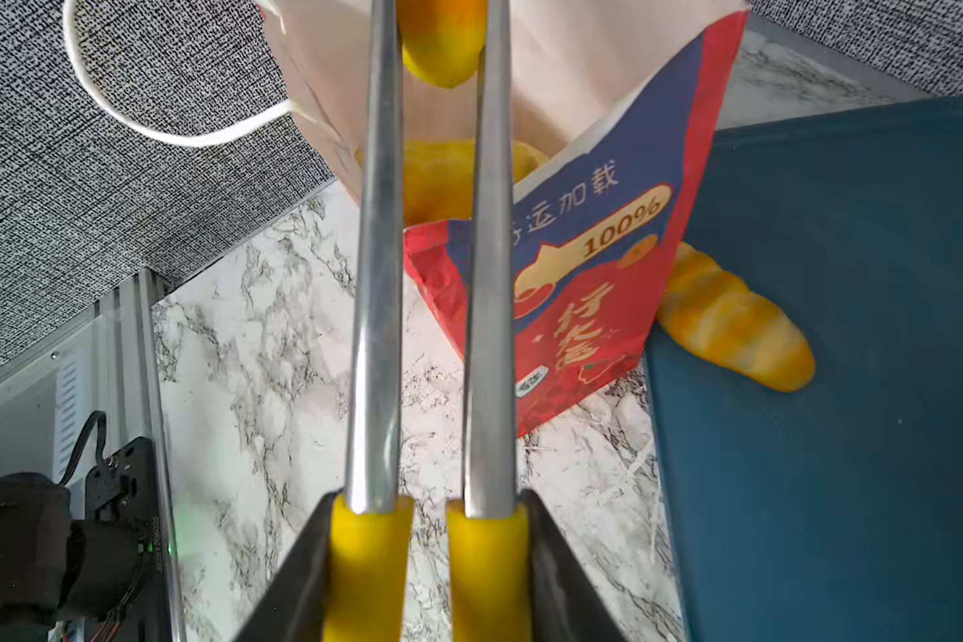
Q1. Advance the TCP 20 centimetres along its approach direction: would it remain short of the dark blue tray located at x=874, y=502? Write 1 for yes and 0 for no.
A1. 0

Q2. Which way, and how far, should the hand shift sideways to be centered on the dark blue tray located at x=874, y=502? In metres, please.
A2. Right by 0.255 metres

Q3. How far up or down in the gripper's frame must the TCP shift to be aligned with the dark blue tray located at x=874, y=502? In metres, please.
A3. Down by 0.139 metres

